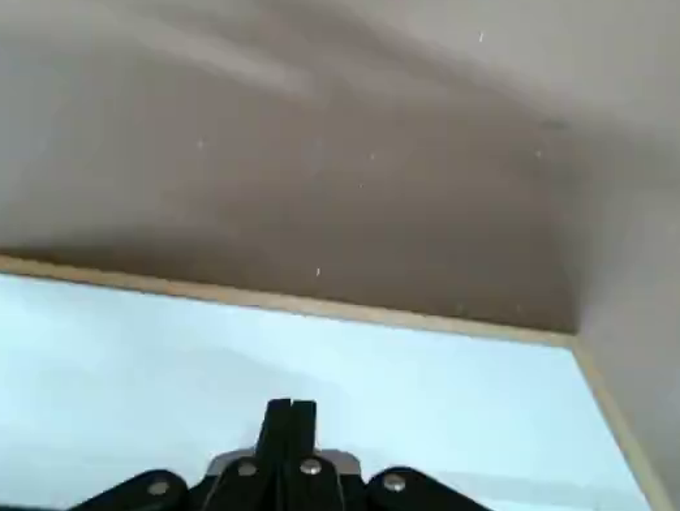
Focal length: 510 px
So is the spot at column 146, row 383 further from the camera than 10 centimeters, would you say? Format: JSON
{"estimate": true}
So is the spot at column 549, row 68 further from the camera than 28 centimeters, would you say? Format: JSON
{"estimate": false}
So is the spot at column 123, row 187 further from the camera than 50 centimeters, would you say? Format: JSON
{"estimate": false}
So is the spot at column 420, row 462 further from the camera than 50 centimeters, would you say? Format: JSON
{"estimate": false}
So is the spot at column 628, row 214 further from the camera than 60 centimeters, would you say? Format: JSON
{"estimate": false}
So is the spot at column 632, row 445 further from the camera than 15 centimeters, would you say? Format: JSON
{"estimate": true}
